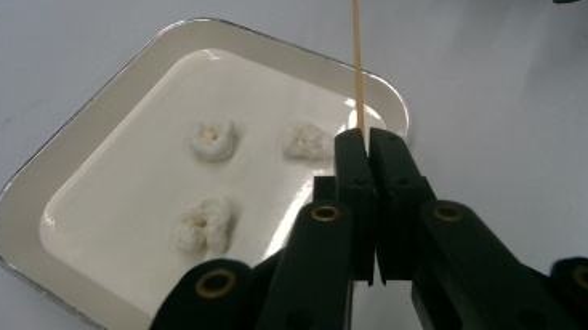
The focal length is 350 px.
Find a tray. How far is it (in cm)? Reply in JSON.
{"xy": [92, 204], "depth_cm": 16.4}
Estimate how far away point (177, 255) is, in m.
0.152
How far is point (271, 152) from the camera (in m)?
0.176
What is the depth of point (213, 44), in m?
0.209
